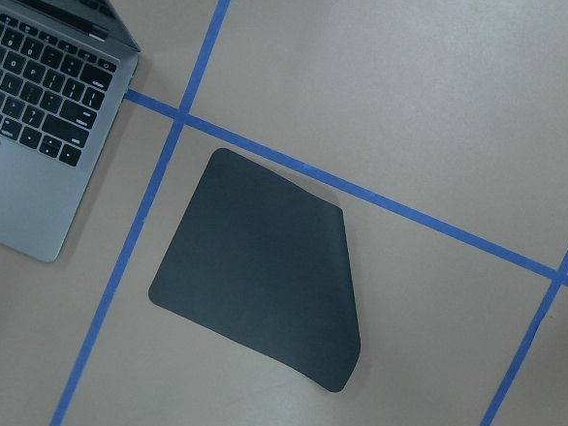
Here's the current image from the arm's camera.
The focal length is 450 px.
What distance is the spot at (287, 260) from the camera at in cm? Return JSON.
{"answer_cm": 42.7}
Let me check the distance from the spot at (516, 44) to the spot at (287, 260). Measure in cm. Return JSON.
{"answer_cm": 29.0}
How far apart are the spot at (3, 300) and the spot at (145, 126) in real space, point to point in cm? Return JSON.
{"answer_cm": 21.8}
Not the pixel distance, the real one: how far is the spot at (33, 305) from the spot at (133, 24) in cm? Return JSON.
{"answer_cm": 28.2}
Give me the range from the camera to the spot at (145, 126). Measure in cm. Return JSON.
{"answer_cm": 41.3}
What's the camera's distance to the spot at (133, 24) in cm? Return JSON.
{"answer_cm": 40.4}
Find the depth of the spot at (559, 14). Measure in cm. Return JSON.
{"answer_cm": 40.9}
